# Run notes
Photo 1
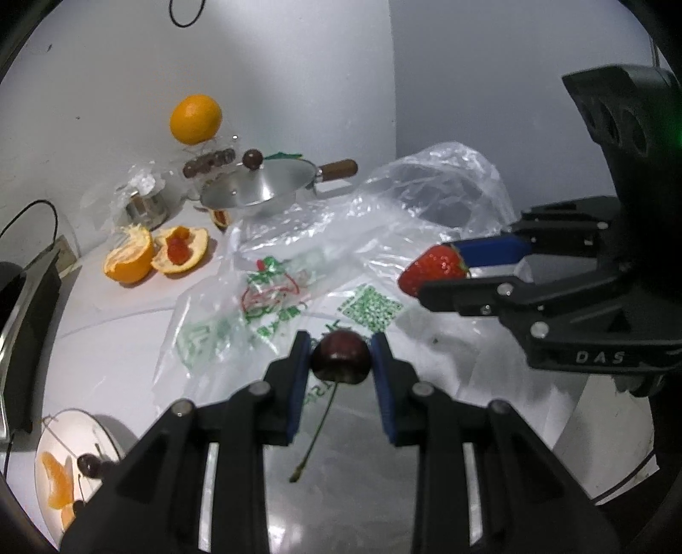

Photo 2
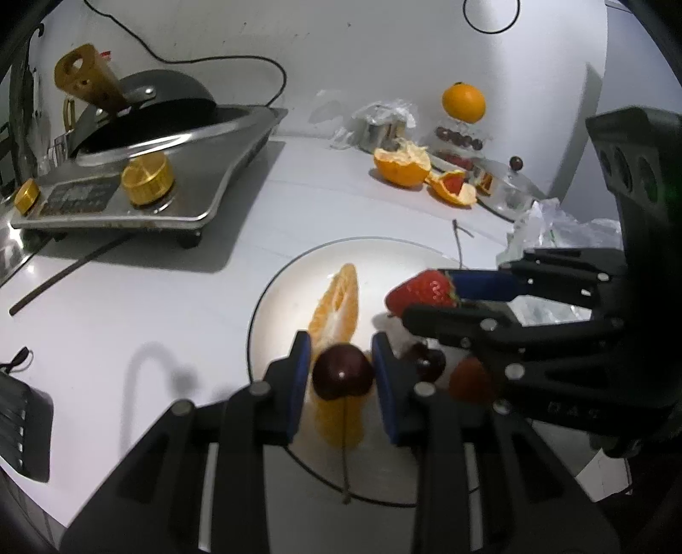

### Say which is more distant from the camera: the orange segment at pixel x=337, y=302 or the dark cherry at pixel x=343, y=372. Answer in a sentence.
The more distant is the orange segment.

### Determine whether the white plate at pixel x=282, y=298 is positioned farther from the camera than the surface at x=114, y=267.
Nope

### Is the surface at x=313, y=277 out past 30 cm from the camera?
Nope

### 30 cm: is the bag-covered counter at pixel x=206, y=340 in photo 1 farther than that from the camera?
Nope

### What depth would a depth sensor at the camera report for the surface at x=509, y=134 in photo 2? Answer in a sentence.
The camera is 57.5 cm from the surface at x=509, y=134 in photo 2.

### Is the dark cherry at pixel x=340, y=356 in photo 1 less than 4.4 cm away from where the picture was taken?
Nope

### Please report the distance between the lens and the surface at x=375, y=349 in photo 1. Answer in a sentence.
The surface at x=375, y=349 in photo 1 sits about 10.8 cm away.

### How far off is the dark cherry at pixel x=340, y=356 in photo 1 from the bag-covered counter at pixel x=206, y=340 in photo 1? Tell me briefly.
11.5 cm or so.

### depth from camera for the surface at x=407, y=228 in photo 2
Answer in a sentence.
The surface at x=407, y=228 in photo 2 sits about 29.7 cm away.

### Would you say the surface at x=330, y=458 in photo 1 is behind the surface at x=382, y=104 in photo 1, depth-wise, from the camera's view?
Nope

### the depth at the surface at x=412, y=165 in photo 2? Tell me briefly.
34.2 cm or so.

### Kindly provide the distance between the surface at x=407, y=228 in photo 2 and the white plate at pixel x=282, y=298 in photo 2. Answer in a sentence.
It's about 19.6 cm.

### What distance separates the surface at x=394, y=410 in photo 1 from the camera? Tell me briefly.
Approximately 7.2 cm.

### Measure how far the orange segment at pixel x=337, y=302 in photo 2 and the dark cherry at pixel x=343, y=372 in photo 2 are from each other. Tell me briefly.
5.3 cm

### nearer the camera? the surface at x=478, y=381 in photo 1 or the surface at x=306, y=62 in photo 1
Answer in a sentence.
The surface at x=478, y=381 in photo 1 is closer.

